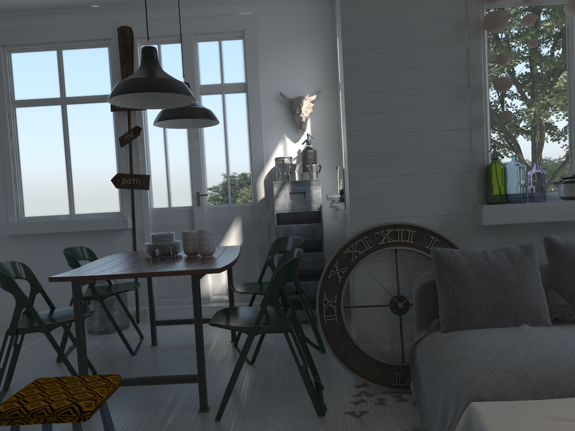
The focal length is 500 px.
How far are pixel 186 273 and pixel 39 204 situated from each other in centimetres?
374

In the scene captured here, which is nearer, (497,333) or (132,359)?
(497,333)

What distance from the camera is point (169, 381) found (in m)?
3.21

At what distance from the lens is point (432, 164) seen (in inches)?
137

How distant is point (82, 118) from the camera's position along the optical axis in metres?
5.92

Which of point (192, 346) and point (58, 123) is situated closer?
point (192, 346)

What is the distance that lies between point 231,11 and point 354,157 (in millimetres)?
3219

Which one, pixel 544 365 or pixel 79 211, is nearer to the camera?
pixel 544 365

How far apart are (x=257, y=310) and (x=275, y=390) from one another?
1.90 feet

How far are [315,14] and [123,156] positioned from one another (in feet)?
9.13

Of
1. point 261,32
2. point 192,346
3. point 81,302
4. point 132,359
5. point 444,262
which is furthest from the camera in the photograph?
point 261,32

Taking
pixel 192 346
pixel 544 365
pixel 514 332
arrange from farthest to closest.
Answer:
pixel 192 346, pixel 514 332, pixel 544 365

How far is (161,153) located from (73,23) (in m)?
1.80

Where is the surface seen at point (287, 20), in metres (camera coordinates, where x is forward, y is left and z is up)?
(5.75, 0.00, 2.36)

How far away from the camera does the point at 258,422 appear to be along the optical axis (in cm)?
301

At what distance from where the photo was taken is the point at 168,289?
600 centimetres

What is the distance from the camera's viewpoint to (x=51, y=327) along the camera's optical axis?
3.40 metres

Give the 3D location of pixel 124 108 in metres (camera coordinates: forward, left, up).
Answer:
(5.70, 1.87, 1.33)

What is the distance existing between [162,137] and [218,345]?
2.64 m

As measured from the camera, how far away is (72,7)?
5733 millimetres

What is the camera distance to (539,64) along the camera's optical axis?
3502 mm

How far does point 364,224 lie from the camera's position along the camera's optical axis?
3.52 m

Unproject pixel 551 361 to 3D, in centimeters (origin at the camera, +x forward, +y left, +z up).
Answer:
(230, -122, -63)
